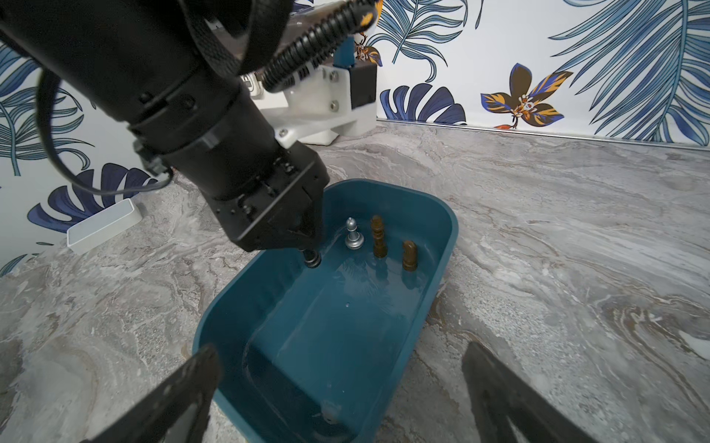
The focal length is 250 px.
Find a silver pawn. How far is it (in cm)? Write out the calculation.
Location: (356, 239)
Opposite edges: (354, 220), (354, 249)
Size in pixels = 249 - 220 = 29 px
Physical size ≈ 3.6 cm
Distance = focal length * physical size / size in pixels = 250 * 3.6 / 29 = 31.0 cm
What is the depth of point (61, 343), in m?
0.291
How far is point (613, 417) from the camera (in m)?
0.176
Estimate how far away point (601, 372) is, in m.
0.194
